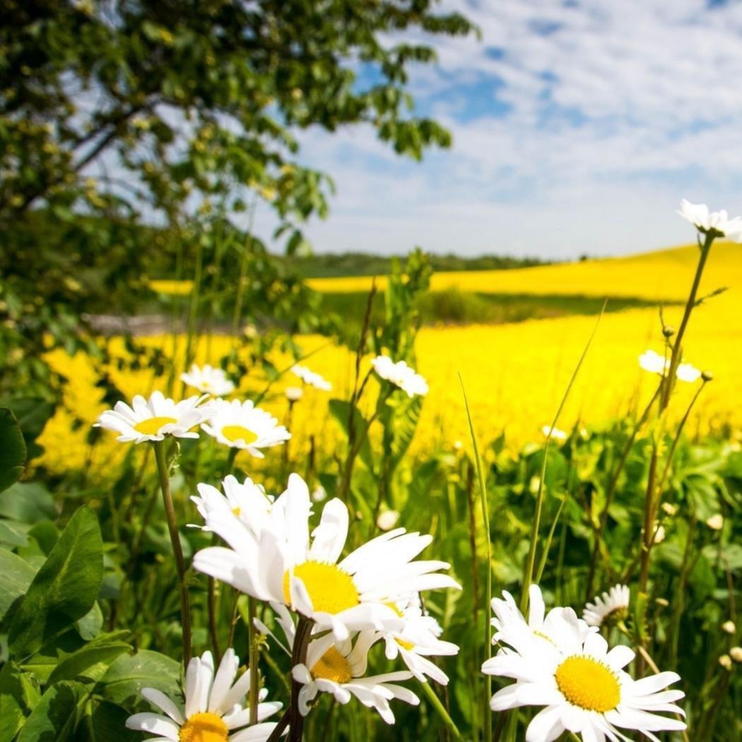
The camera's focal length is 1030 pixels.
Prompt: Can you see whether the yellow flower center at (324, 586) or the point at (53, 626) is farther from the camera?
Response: The point at (53, 626)

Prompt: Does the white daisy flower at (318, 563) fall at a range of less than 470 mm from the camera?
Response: Yes

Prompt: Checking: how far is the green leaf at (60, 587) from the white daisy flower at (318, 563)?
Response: 81 mm

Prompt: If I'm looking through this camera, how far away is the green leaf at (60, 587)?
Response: 300 mm

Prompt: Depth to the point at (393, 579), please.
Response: 272 mm

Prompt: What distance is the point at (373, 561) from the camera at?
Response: 279 mm

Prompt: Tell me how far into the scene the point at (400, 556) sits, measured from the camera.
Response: 278 mm

